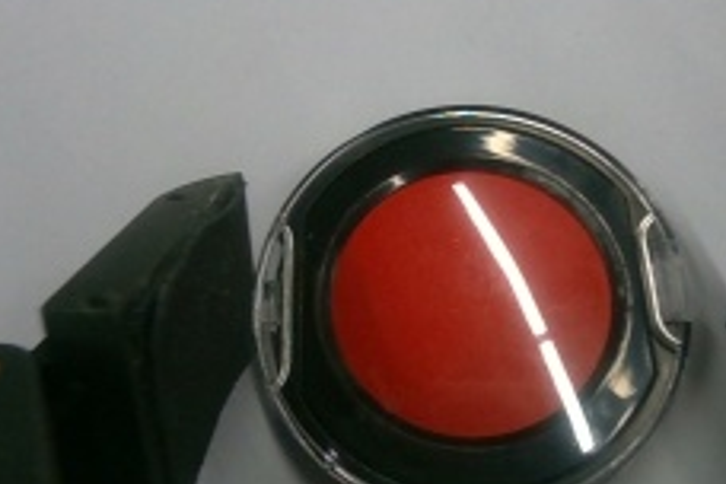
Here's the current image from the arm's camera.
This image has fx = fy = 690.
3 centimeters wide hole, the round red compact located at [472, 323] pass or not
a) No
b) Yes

a

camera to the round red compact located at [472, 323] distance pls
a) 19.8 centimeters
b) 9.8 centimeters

b

